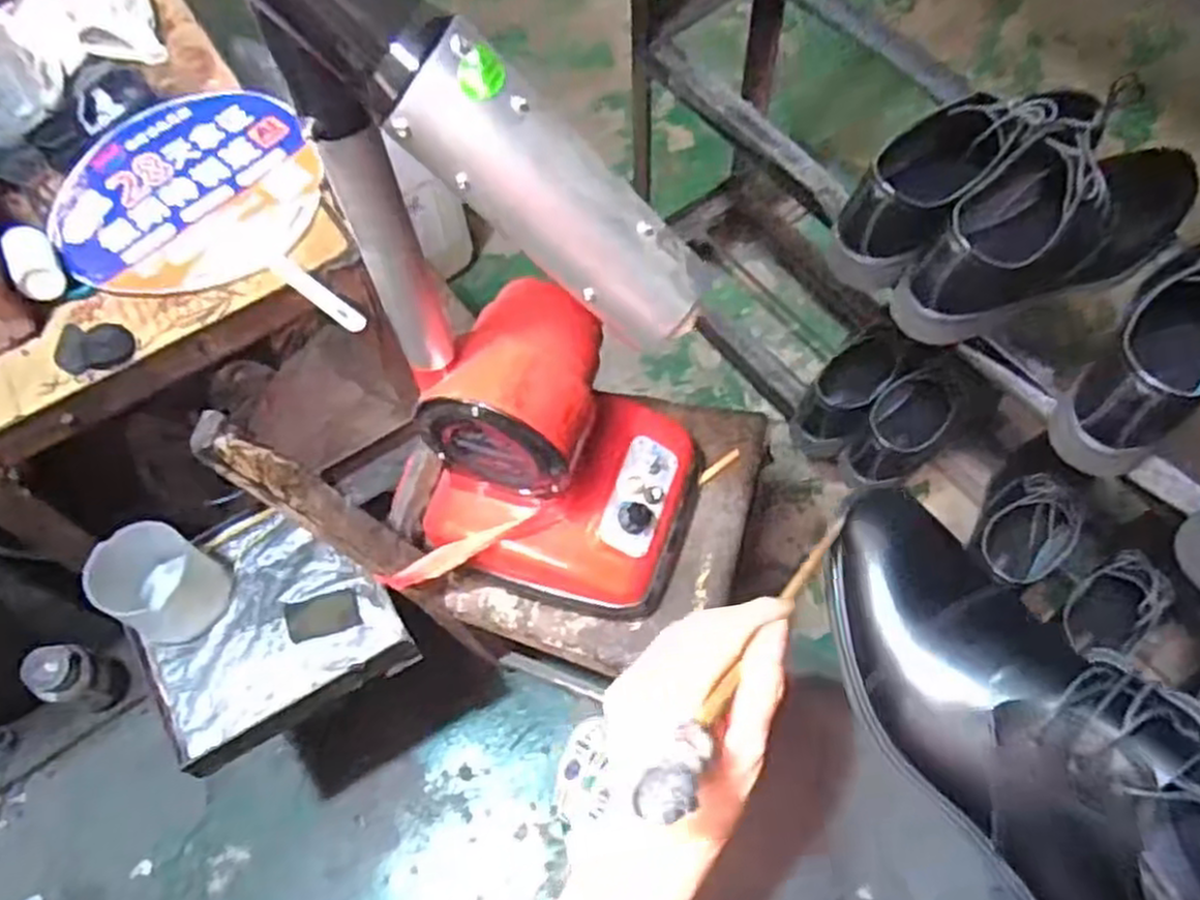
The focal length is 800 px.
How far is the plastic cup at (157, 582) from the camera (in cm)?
72.3
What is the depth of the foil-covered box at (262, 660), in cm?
75.4
